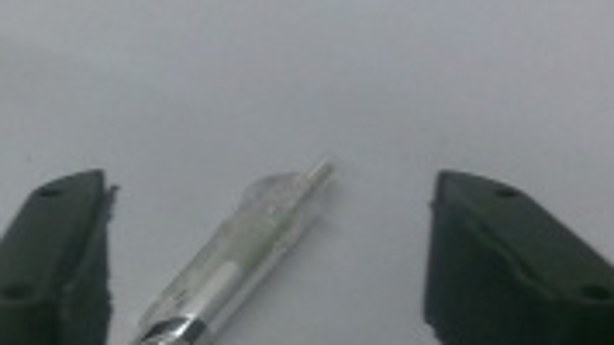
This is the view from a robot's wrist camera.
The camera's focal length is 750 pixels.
Prompt: Estimate how far from the lens the point at (294, 170) is. Roughly is fine. Reply in plain English.
Response: In this image, the depth of the point at (294, 170) is roughly 185 millimetres.

Prompt: Which of these is closer to the viewer: the point at (453, 188) or the point at (125, 105)? Reply in plain English.
Response: Between the point at (125, 105) and the point at (453, 188), the nearer to the camera turns out to be the point at (453, 188).

Prompt: Checking: how far is the point at (125, 105) from the point at (312, 67)? Roughly is fine. Reply in plain English.
Response: Taking depth into account, the point at (125, 105) and the point at (312, 67) are 52 millimetres apart.

Prompt: Camera-to-point at (312, 67) range? Roughly is fine. Reply in plain English.
Response: The distance between the camera and the point at (312, 67) comes out to 207 millimetres.

Prompt: What depth would a depth sensor at the camera report for the point at (81, 81)? Roughly is fine. Reply in plain English.
Response: The point at (81, 81) lies at roughly 196 millimetres from the camera.

Prompt: Find the distance between the point at (601, 56) and the point at (81, 81). Roughly is fine. Reply in plain English.
Response: The distance from the point at (601, 56) to the point at (81, 81) is 143 millimetres.

Prompt: From this vantage point, how far off is the point at (36, 81)? Roughly is fine. Reply in plain English.
Response: The z-distance from the camera to the point at (36, 81) is 194 millimetres.

Prompt: Estimate the camera's range to the point at (601, 56). Roughly is fine. Reply in plain English.
Response: The point at (601, 56) has a depth from the camera of 219 millimetres.

